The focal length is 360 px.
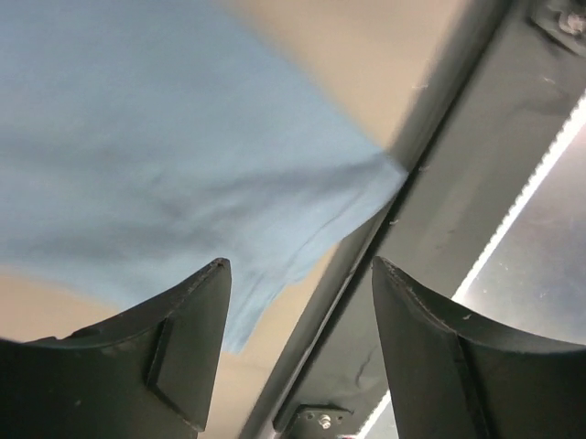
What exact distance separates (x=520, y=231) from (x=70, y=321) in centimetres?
42.3

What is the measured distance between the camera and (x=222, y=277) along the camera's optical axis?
0.133 metres

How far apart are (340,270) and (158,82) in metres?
0.212

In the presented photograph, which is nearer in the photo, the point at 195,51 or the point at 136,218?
the point at 195,51

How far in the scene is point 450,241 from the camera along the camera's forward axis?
0.346m

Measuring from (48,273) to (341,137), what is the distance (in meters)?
0.233

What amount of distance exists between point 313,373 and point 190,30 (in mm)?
333

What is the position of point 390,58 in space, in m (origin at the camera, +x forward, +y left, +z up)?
(0.254, -0.066, 0.116)

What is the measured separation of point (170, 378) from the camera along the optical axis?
83 mm

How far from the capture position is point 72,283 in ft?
0.853

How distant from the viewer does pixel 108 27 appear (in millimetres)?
199

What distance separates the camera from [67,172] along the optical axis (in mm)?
226

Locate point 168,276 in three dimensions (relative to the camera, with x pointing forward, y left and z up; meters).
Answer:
(0.280, 0.102, -0.044)

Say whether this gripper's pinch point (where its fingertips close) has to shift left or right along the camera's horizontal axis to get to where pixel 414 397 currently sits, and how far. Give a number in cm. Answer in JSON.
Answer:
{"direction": "right", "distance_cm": 2.9}

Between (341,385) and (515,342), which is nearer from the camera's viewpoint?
(515,342)

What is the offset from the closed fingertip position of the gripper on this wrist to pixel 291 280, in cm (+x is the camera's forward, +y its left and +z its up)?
(16.8, 0.6, -3.4)

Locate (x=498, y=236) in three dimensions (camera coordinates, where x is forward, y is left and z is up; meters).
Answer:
(0.361, -0.204, -0.017)

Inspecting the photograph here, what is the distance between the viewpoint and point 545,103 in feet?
0.997

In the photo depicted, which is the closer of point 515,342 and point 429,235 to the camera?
point 515,342

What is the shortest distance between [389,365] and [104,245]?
0.219m

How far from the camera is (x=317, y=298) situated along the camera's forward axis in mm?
337

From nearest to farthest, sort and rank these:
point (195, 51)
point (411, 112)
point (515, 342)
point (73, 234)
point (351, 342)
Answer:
point (515, 342) < point (195, 51) < point (73, 234) < point (411, 112) < point (351, 342)

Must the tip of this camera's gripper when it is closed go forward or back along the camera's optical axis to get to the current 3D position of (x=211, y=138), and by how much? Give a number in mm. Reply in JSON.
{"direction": "forward", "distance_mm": 93}

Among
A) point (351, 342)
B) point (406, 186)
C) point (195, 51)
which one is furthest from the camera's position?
point (351, 342)

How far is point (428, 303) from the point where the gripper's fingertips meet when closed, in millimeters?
65

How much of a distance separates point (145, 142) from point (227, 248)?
10.0 centimetres

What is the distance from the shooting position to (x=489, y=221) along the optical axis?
1.140 ft
